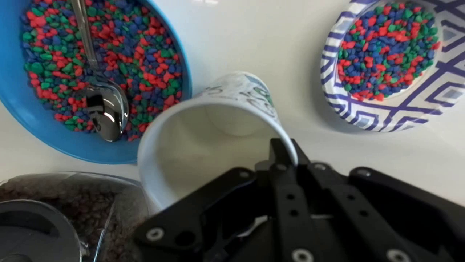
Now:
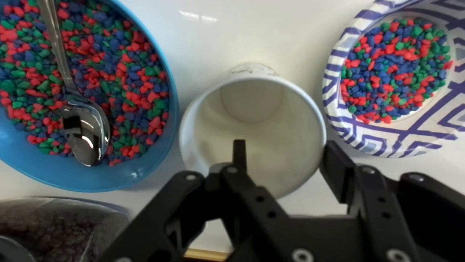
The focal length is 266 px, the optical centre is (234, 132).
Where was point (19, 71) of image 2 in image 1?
[46, 54]
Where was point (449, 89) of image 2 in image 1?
[437, 68]
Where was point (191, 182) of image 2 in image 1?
on the gripper
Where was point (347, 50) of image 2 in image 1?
[343, 32]
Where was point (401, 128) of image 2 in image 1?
[392, 105]
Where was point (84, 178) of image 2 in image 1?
[106, 151]
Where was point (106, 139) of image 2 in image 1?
[126, 116]
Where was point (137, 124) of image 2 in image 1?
[153, 102]
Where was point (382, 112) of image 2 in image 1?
[375, 90]
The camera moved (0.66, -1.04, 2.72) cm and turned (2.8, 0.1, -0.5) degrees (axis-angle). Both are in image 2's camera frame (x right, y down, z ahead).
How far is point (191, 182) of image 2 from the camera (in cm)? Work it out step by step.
Match in image 1: it moves with the camera, so can't triangulate
Depth: about 11.6 cm
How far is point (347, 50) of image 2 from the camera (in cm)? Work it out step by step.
Match in image 1: (343, 32)
Lens distortion: small
Corrected for the turn = (343, 32) rotated by (-2.8, -0.1, 0.5) degrees = (341, 48)
Disparity in x = 341 - 347 = -6 px, too small to triangulate
Depth: about 21.6 cm
